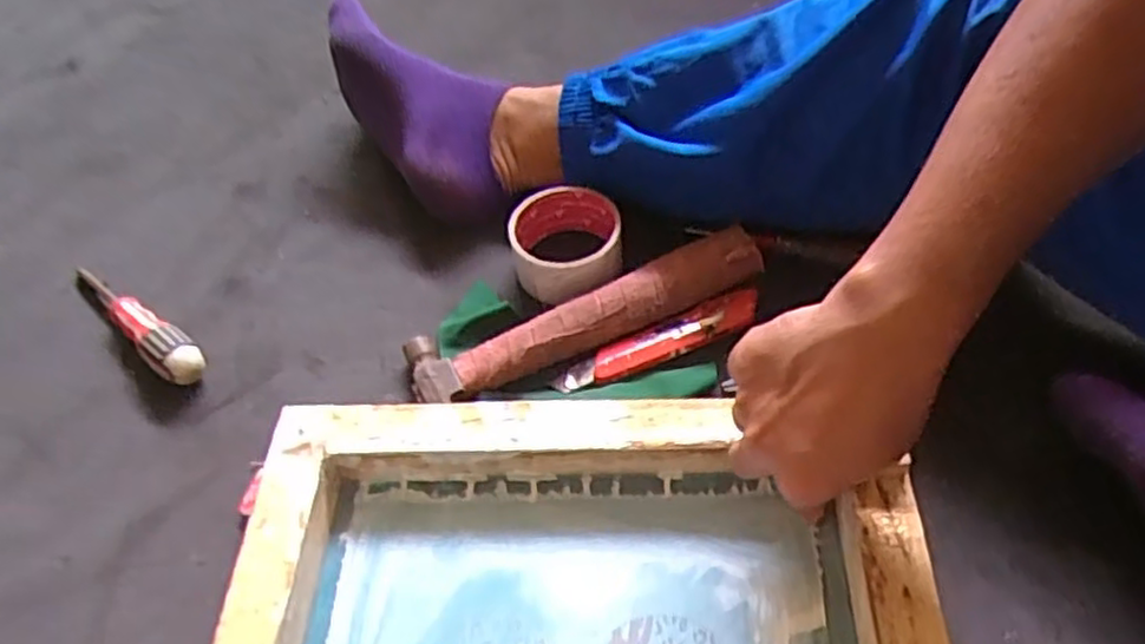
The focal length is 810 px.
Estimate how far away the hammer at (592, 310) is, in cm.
58.4
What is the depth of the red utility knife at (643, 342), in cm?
57.1
